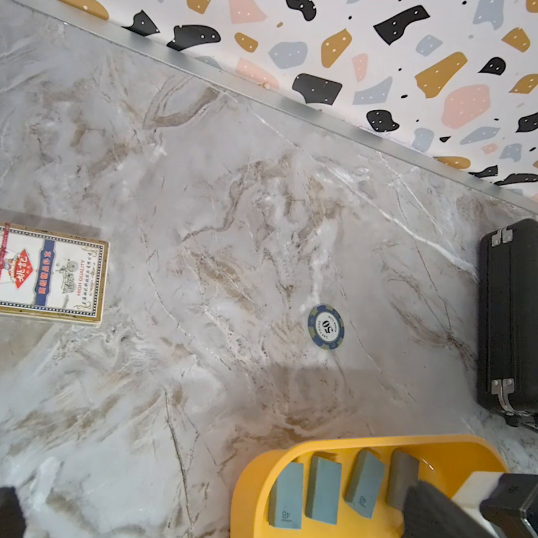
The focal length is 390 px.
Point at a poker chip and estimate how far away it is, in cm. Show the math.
Location: (324, 321)
Edges: (326, 305), (326, 349)
Apparent size = 349 − 305 = 44 px
Physical size ≈ 3.9 cm
Distance from the camera = focal length × physical size / apparent size = 390 × 3.9 / 44 = 34.6 cm
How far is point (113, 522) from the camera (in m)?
0.261
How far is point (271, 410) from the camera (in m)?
0.324
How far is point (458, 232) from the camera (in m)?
0.474
